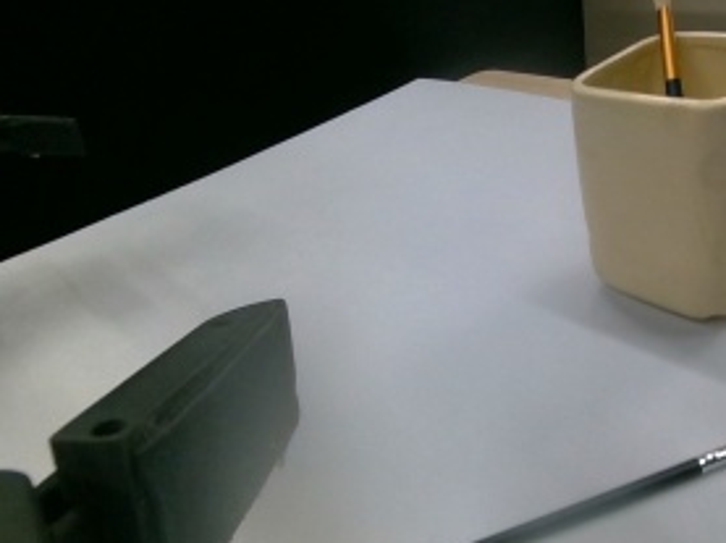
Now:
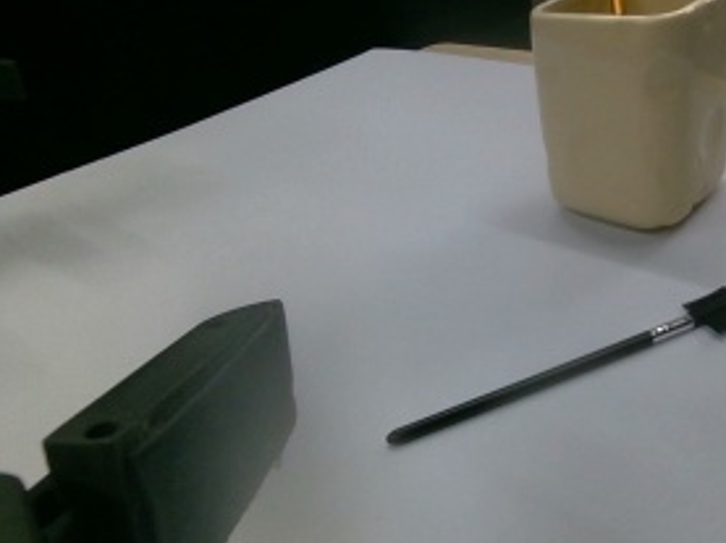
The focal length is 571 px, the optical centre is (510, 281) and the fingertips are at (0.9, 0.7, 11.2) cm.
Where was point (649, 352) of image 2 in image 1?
[695, 486]
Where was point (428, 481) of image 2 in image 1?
out of view
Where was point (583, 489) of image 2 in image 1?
out of view
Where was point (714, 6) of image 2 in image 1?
out of view
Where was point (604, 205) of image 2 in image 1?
[652, 290]
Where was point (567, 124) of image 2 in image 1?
[611, 206]
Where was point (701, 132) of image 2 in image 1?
out of view
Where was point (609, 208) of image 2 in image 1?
[658, 293]
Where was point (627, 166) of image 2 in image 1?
[678, 255]
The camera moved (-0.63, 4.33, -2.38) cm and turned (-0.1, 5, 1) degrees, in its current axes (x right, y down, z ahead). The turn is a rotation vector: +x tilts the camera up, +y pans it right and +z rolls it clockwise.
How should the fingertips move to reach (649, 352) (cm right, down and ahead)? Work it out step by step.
Match in image 1: (695, 486)
Lens distortion: small
Corrected for the turn = (695, 486) rotated by (0.1, -5, -1) degrees = (645, 477)
Disparity in y = 477 - 352 = 125 px
Pixels from centre = 477 - 281 = 196 px
Depth = (focal length * move down - pixels from centre * move ahead) / disparity = (571 * 4.33 - 196 * (-2.38)) / 125 = (2472.43 - (-466.48)) / 125 = 2938.91 / 125 = 23.5 cm
Right of the camera = (x - centre x) * depth / focal length = (649 - 510) * 23.5 / 571 = 5.7 cm
Down from the camera = (y - centre y) * depth / focal length = (352 - 281) * 23.5 / 571 = 2.9 cm
Offset = (right, down, depth) - fingertips = (5.7, 2.9, 23.5) - (0.9, 0.7, 11.2) = (4.8, 2.2, 12.3) cm
Is that point where the fingertips would close? no
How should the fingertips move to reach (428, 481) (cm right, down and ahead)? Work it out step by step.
Match in image 1: out of view, so can't triangulate
Depth by eye: about 20.3 cm
Right of the camera = (x - centre x) * depth / focal length = (428 - 510) * 20.3 / 571 = -2.9 cm
Down from the camera = (y - centre y) * depth / focal length = (481 - 281) * 20.3 / 571 = 7.1 cm
Offset = (right, down, depth) - fingertips = (-2.9, 7.1, 20.3) - (0.9, 0.7, 11.2) = (-3.8, 6.4, 9.1) cm
Is that point where the fingertips would close? no
